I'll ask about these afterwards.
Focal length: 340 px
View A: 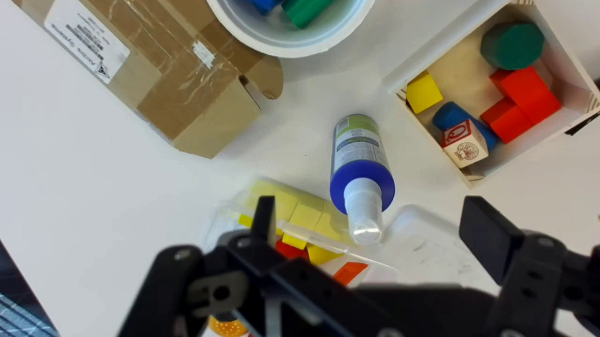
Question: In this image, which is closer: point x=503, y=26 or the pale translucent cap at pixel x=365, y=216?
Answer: Should be the pale translucent cap at pixel x=365, y=216.

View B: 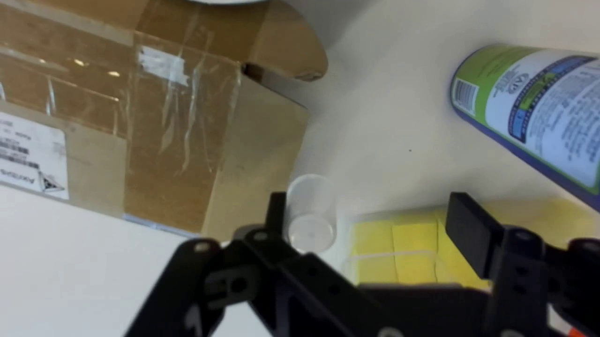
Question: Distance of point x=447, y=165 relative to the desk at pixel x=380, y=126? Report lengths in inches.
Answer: Somewhere around 2.3 in.

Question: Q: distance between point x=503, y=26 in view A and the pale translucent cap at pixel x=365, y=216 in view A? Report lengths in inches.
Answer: Estimated: 9.1 in.

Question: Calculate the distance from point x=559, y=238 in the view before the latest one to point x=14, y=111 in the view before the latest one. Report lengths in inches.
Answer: It's about 27.4 in.

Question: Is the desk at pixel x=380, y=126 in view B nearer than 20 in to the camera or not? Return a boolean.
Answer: true

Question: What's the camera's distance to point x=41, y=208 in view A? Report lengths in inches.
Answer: That's 19.3 in.

